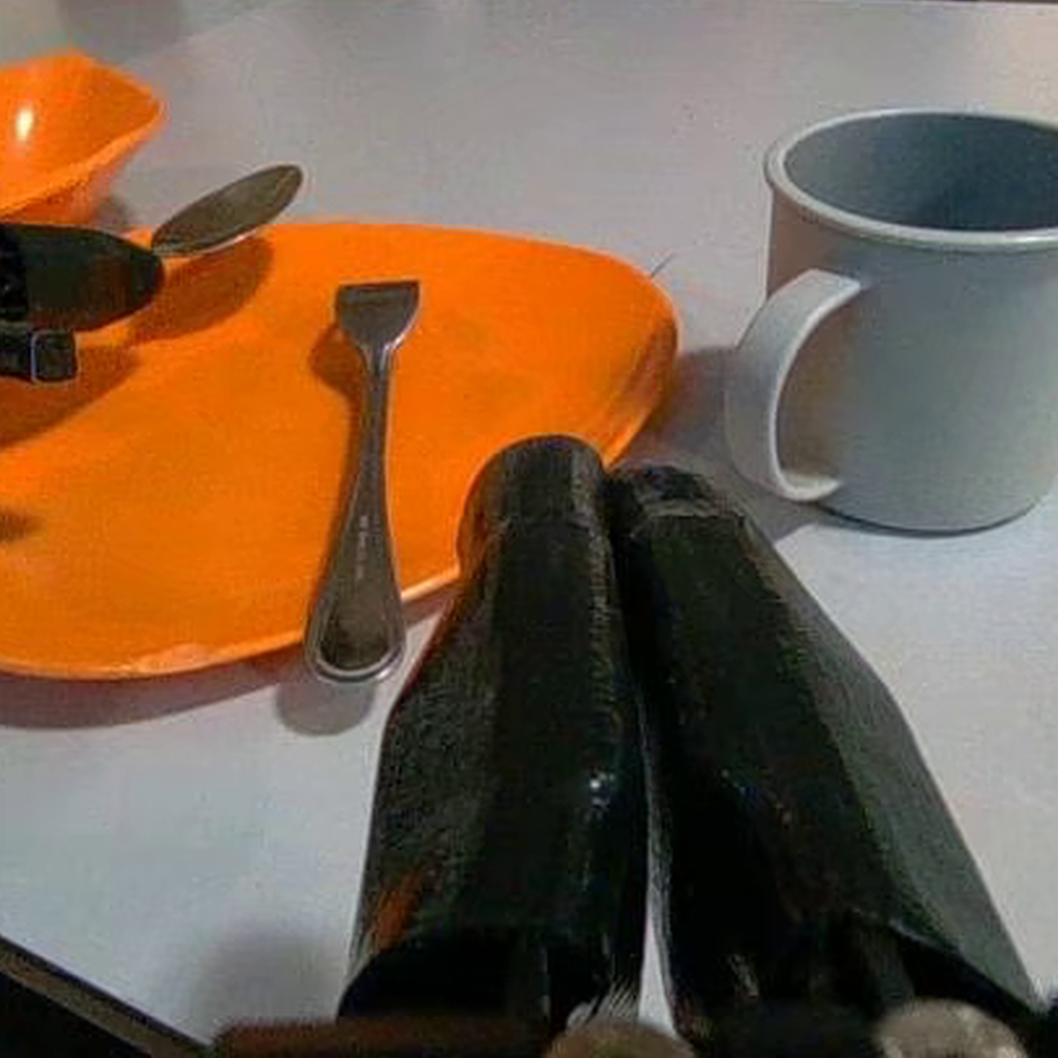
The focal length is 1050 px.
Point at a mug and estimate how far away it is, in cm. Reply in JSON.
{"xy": [905, 381], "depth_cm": 22.8}
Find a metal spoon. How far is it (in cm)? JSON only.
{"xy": [222, 217], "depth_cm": 34.9}
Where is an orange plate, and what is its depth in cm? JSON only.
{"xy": [123, 522], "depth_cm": 27.0}
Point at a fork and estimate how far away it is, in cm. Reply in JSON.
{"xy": [355, 626], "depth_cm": 21.9}
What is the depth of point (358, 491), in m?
0.25
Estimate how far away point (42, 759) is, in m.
0.21
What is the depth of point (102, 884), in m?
0.19
